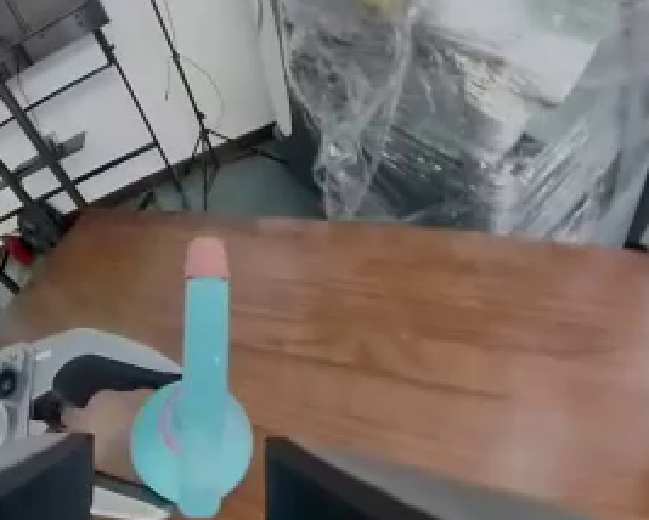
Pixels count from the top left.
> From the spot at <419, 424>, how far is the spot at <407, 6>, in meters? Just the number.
0.452
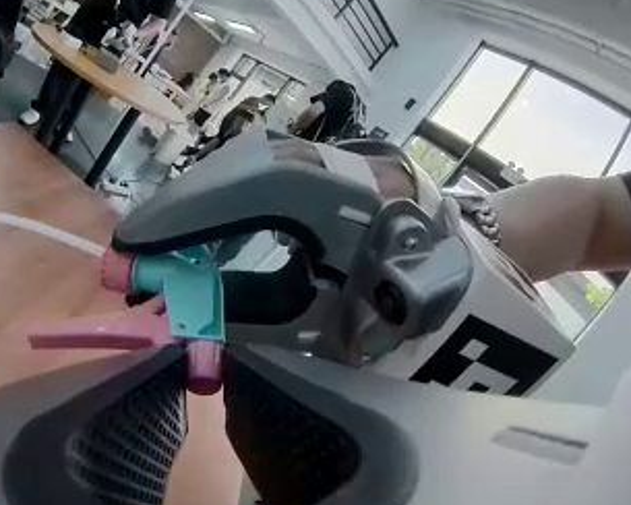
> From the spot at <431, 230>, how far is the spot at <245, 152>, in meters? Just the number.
0.082
